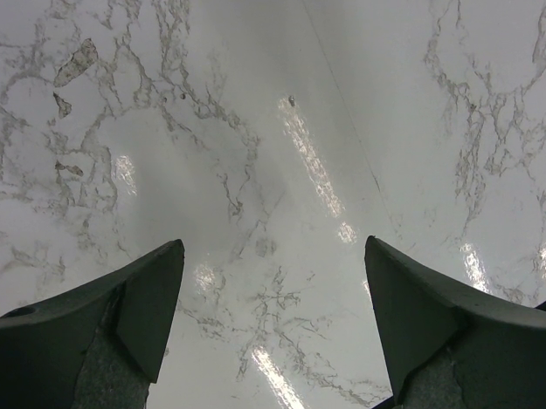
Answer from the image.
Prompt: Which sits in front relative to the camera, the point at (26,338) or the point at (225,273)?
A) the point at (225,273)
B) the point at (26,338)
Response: B

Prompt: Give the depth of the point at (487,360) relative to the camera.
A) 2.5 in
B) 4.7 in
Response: A

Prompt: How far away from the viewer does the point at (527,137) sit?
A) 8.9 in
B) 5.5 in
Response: A

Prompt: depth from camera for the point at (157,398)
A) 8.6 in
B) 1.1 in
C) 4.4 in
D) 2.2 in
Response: A

